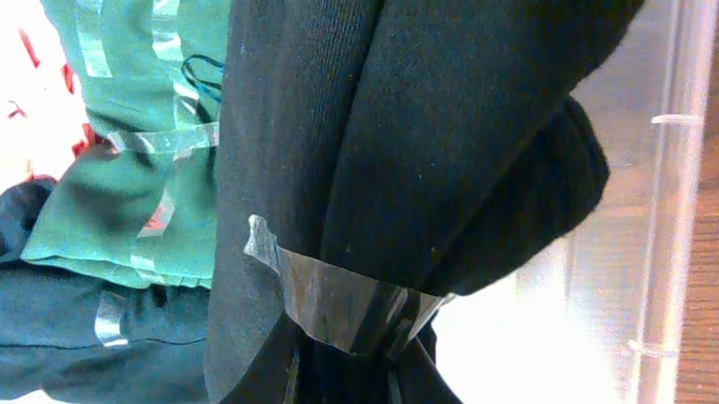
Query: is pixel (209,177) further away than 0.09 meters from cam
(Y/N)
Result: Y
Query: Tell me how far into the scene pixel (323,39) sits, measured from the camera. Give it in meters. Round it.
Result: It's 0.08 meters away.
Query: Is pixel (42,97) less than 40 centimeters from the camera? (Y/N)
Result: Y
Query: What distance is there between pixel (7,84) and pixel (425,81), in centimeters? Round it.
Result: Around 25 centimeters.
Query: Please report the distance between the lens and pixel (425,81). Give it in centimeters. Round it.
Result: 7 centimeters, roughly.
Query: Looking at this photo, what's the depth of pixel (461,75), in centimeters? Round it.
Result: Close to 7 centimeters.
